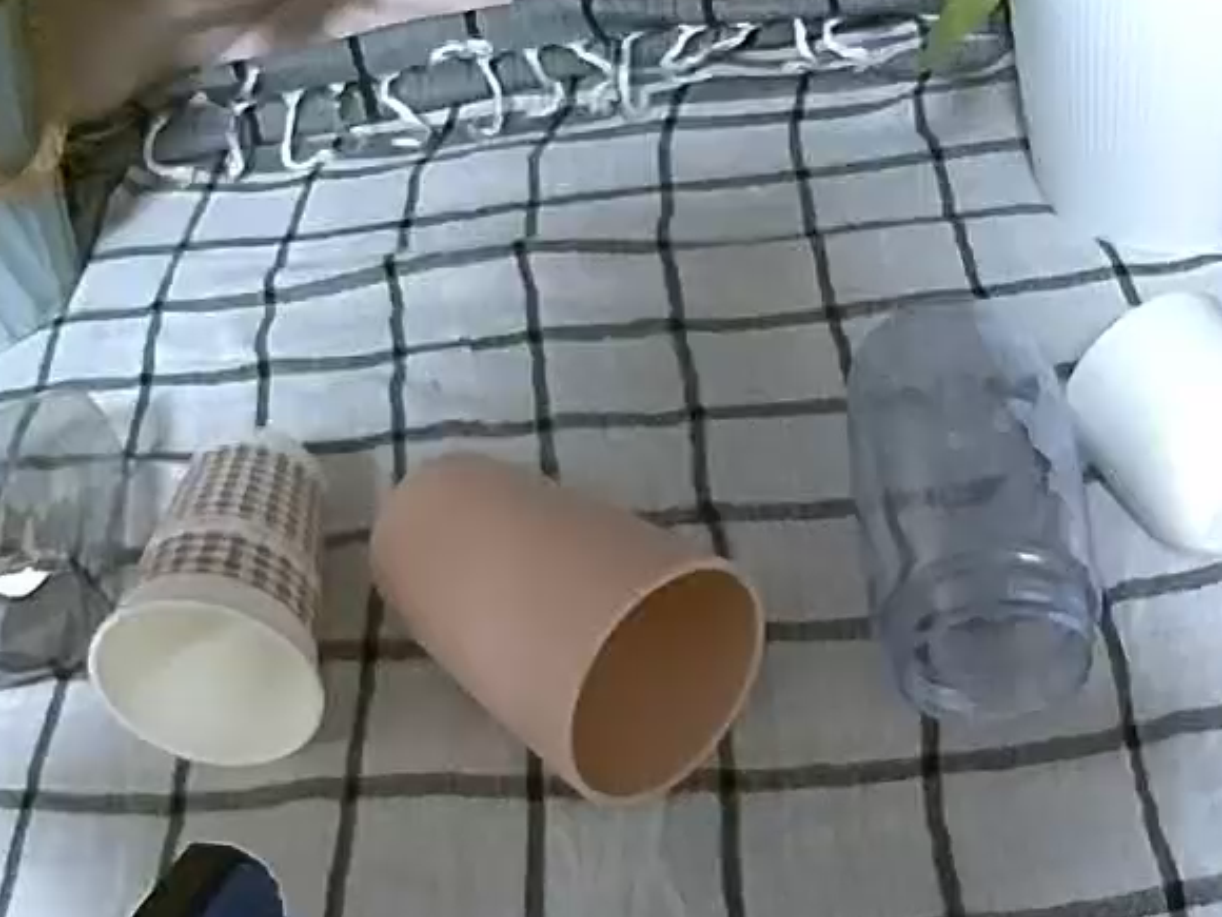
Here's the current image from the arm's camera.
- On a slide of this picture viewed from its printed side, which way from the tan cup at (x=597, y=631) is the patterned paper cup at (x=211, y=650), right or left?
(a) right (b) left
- b
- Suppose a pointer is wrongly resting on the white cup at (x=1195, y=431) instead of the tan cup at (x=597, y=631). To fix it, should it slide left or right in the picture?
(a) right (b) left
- b
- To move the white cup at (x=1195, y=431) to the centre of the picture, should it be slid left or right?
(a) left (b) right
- a
